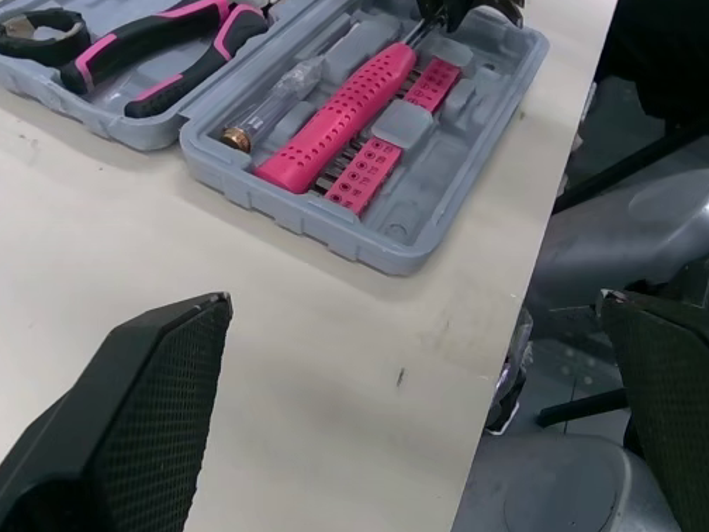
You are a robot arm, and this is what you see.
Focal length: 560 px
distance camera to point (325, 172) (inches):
9
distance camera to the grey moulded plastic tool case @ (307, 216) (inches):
8
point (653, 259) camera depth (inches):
14
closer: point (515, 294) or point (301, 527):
point (301, 527)
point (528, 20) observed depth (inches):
15
